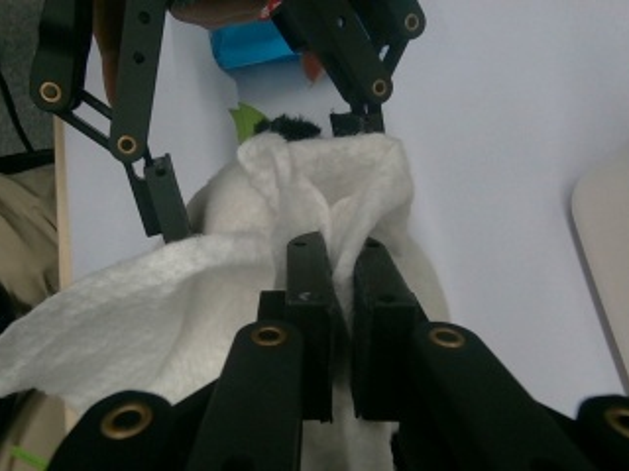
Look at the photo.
Distance from the surface at (549, 134) to the white wipe at (197, 285)?
(A) 19.0 inches (B) 7.1 inches (C) 11.6 inches
C
The white wipe at (197, 285) is it farther from camera than the surface at (81, 179)?
(A) No (B) Yes
A
Tell me how far into the scene the surface at (547, 181) sits, measured from the camera.
(A) 6.1 inches (B) 46.0 inches (C) 23.5 inches (D) 12.0 inches
D
I'm trying to tell which is farther from the camera, the surface at (124, 281) or the surface at (549, 134).
(A) the surface at (549, 134) (B) the surface at (124, 281)
A
How far does the surface at (510, 307) lie from the point of view of this shot?
(A) 5.8 inches (B) 3.1 inches (C) 10.7 inches
C
Along the viewing direction, how far away is the surface at (488, 38)?
(A) 4.2 inches (B) 24.3 inches (C) 7.5 inches (D) 13.5 inches
D
How far back from the lens is the surface at (152, 55)?
(A) 4.5 inches (B) 3.1 inches
A
How far is the surface at (81, 179) located from the surface at (547, 181)?
(A) 12.4 inches (B) 18.3 inches (C) 26.9 inches
A
